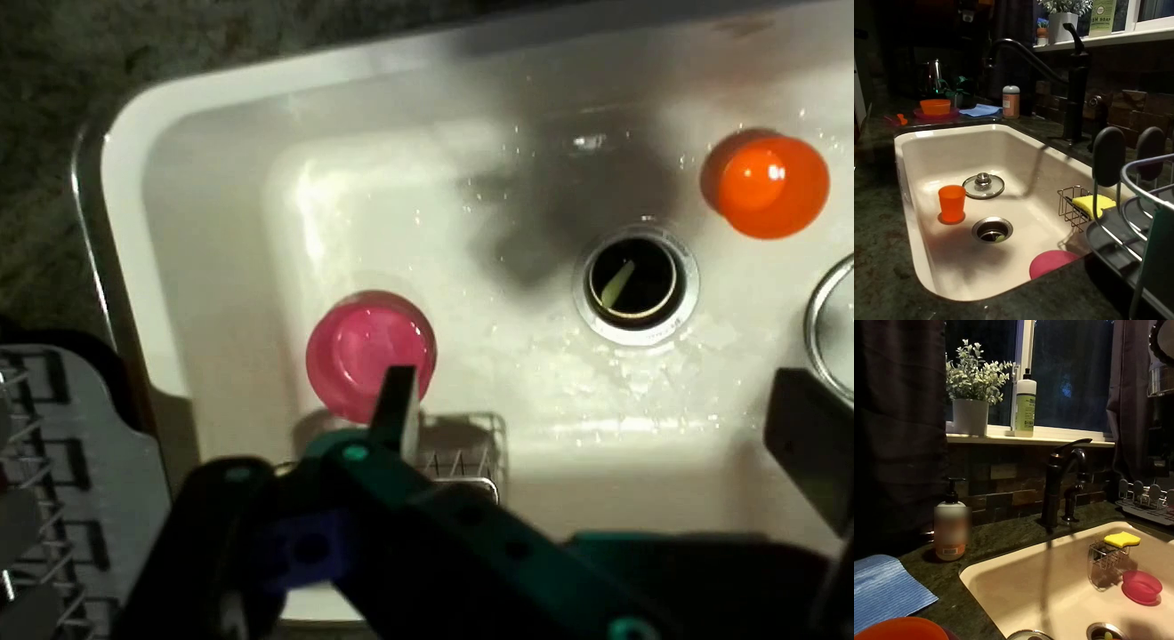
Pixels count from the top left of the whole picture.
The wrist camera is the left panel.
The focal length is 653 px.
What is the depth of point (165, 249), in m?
0.479
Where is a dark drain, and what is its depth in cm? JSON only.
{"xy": [636, 335], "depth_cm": 61.2}
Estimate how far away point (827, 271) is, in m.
0.564
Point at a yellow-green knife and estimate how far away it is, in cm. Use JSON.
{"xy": [619, 281], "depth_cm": 60.6}
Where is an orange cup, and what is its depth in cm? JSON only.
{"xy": [775, 188], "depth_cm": 47.8}
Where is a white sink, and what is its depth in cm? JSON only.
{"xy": [605, 479], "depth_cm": 62.6}
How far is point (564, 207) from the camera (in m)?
0.592
